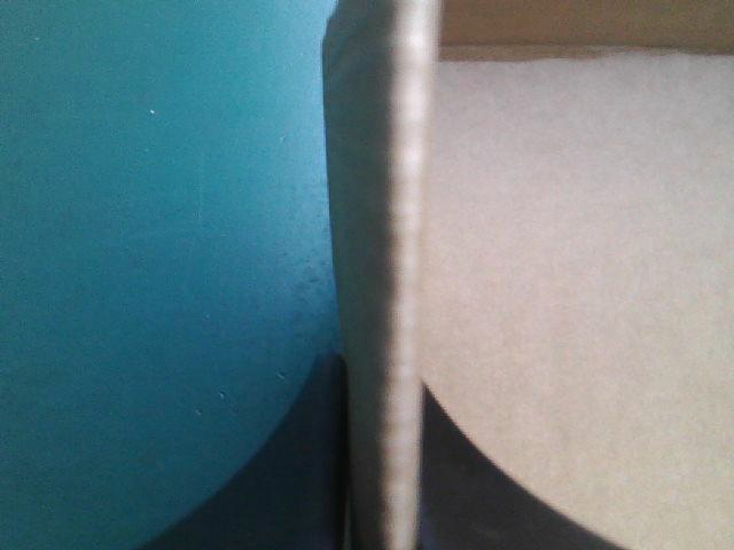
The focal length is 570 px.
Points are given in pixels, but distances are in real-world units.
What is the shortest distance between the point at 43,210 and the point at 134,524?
0.445 ft

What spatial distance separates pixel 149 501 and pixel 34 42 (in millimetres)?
202

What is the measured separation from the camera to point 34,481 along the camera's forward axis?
0.23 metres

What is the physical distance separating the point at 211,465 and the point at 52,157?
0.15 metres

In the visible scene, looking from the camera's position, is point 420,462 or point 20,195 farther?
point 20,195

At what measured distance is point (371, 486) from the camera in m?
0.09

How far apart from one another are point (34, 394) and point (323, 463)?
206 mm

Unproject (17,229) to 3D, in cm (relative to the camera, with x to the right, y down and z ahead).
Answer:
(-14.6, -0.7, 24.2)

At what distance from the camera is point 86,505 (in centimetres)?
23.0

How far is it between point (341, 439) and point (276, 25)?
0.22 metres

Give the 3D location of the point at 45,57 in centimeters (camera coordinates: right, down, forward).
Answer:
(-13.9, -8.3, 25.1)

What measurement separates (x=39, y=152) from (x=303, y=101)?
11.5cm

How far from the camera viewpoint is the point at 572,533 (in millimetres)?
60

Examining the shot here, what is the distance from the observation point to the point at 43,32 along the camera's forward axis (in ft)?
0.83

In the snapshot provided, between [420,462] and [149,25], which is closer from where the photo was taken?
[420,462]

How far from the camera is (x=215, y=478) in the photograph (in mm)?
235

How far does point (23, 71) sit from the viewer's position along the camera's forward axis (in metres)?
0.25

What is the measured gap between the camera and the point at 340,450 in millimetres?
83

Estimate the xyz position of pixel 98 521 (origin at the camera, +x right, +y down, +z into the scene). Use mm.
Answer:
(-106, 111, 230)

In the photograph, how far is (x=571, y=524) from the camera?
0.06 metres
